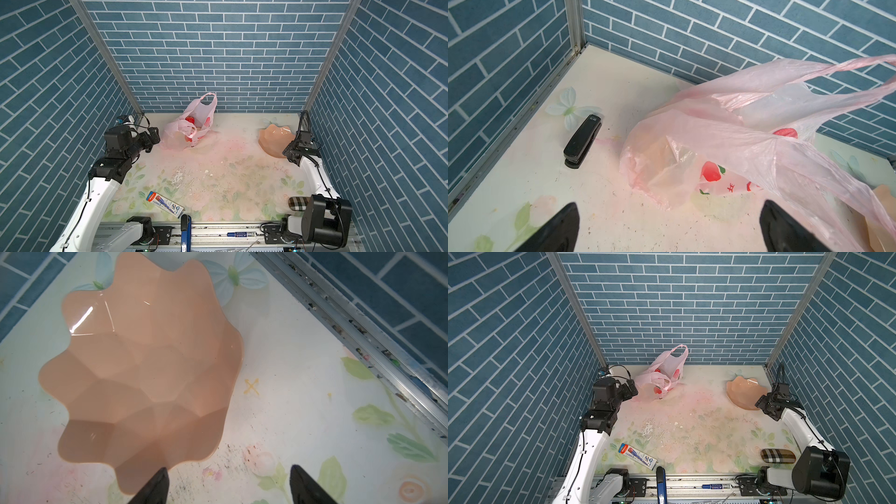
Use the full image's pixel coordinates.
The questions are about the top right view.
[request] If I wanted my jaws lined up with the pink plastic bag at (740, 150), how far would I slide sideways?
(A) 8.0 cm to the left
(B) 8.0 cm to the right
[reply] (B) 8.0 cm to the right
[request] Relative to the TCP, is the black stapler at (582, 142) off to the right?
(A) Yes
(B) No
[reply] (B) No
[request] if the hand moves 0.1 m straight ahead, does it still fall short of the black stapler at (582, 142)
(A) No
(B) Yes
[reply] (B) Yes
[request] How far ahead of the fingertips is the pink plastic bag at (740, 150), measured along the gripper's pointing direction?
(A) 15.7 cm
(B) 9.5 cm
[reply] (B) 9.5 cm
